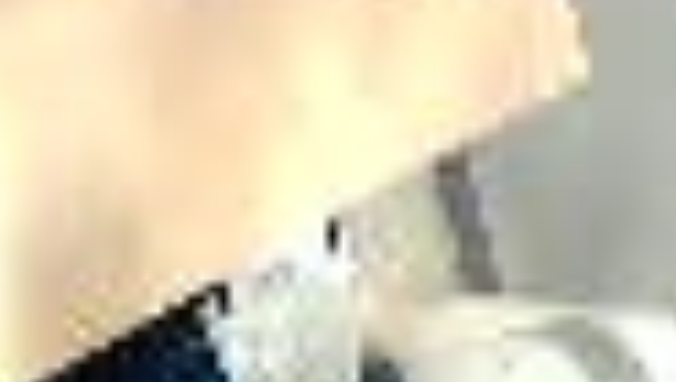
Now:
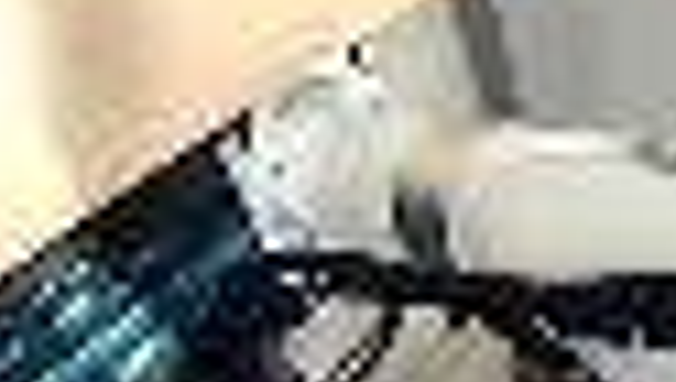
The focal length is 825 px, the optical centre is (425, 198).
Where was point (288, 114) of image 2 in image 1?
[266, 289]
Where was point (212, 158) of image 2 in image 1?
[194, 319]
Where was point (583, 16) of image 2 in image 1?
[563, 213]
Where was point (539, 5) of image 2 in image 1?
[522, 202]
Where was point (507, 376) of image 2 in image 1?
out of view
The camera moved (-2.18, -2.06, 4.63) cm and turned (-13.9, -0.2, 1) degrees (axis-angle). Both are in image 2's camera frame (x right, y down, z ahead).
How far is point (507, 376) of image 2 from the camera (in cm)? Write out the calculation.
Match in image 1: out of view, so can't triangulate
Estimated depth ≈ 196.0 cm
